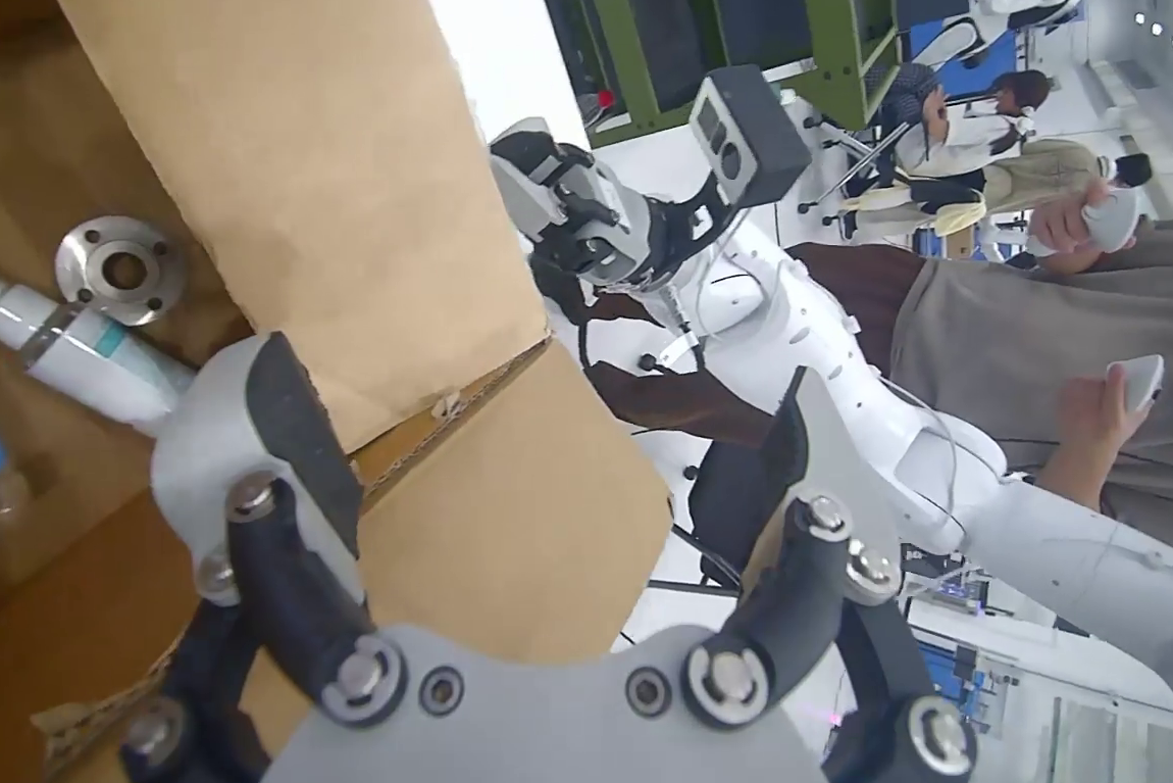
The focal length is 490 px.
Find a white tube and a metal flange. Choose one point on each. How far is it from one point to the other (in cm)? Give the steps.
White tube: pixel (68, 335), depth ≈ 20.4 cm
Metal flange: pixel (122, 270), depth ≈ 23.8 cm
Difference in the image plane ≈ 3.5 cm
Depth difference = 23.8 − 20.4 = 3.4 cm
Total distance = √(difference in the image plane² + depth difference²) = √(3.5² + 3.4²) = 4.9 cm
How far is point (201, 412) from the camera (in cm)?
8.9
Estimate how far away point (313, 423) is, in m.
0.11
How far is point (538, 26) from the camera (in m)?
0.46
